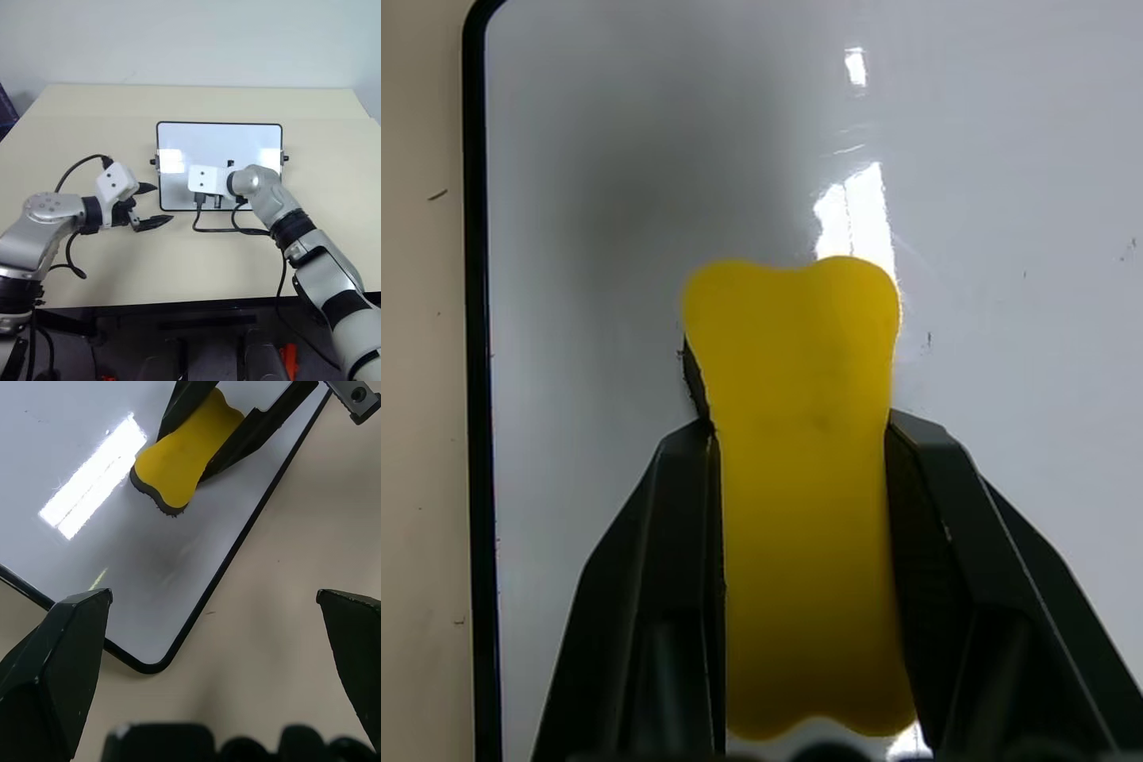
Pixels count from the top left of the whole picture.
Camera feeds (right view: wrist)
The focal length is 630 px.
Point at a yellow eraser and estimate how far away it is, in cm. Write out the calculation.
Position in the image: (794, 476)
Edge pixels: (790, 269), (807, 717)
Span in pixels = √((807 − 790)² + (717 − 269)²) = 448 px
Actual span ≈ 6.0 cm
Distance = focal length × actual span ÷ span in pixels = 630 × 6.0 ÷ 448 = 8.4 cm
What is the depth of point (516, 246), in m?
0.120
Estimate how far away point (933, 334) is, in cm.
11.4
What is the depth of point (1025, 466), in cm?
11.0
